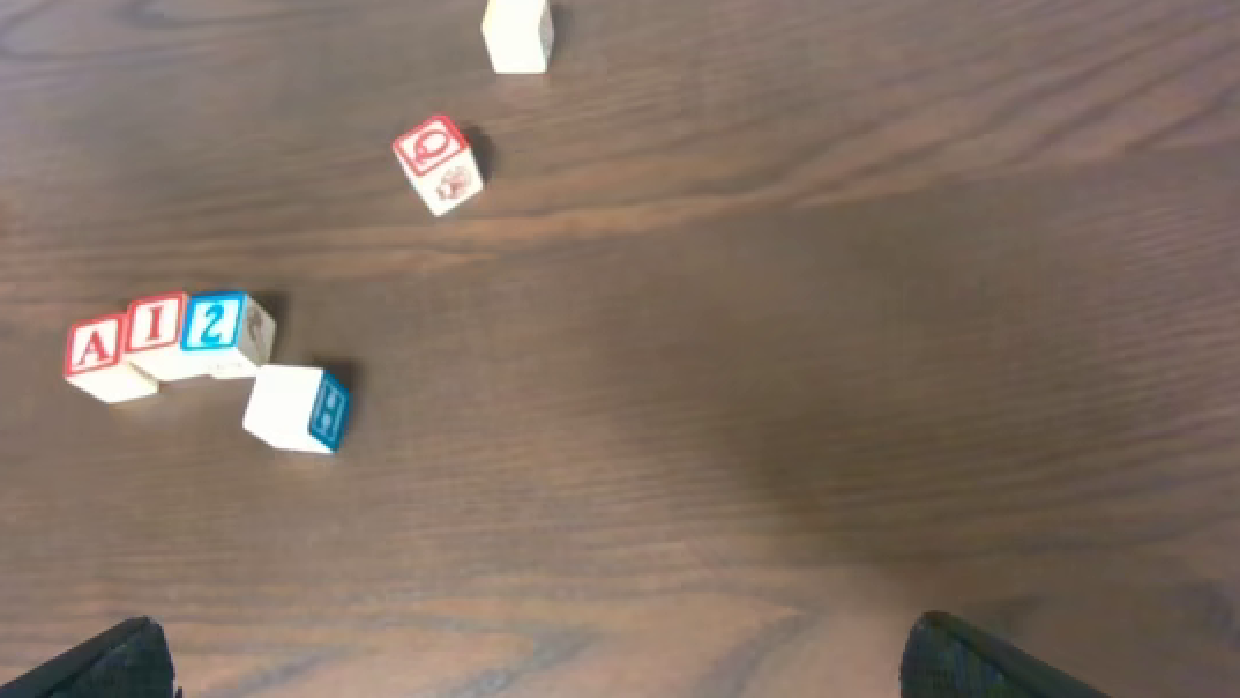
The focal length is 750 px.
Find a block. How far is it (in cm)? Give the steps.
Location: (432, 151)
Opposite edges: (418, 128), (463, 200)
Apparent size = √((463 − 418)² + (200 − 128)²) = 85 px
Physical size ≈ 4.0 cm
Distance from the camera = focal length × physical size / apparent size = 750 × 4.0 / 85 = 35.3 cm
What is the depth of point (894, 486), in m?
0.29
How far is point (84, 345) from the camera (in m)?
0.35
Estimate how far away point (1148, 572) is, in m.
0.26
